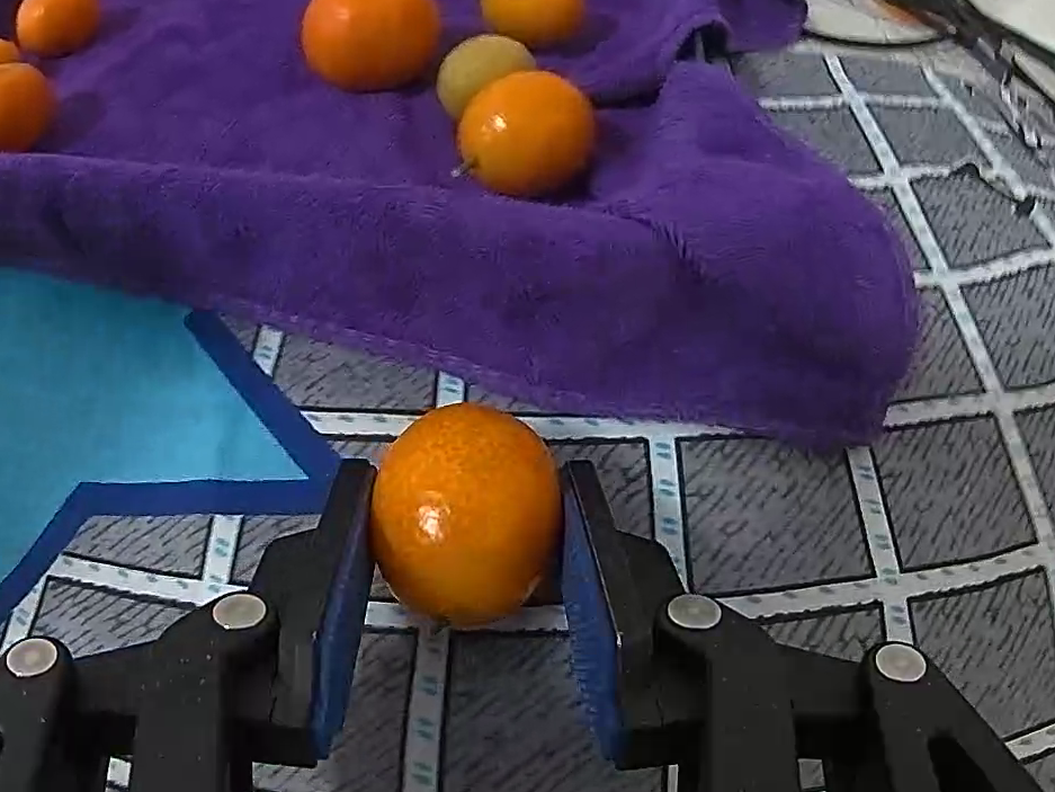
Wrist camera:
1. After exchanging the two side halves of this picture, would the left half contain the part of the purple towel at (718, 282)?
yes
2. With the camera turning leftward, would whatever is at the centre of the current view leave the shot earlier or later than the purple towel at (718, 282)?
later
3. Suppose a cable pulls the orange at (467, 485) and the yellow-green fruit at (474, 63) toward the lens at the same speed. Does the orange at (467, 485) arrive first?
yes
